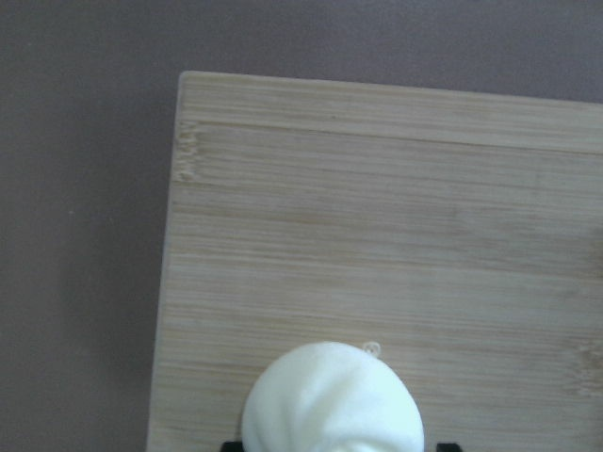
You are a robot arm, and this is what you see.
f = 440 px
The estimated depth of the spot at pixel x=505, y=246 from the camera is 16.3 centimetres.
The spot at pixel x=222, y=219 sits 16.1 centimetres from the camera.
From the look of it, the spot at pixel x=257, y=134 is 16.2 centimetres from the camera.
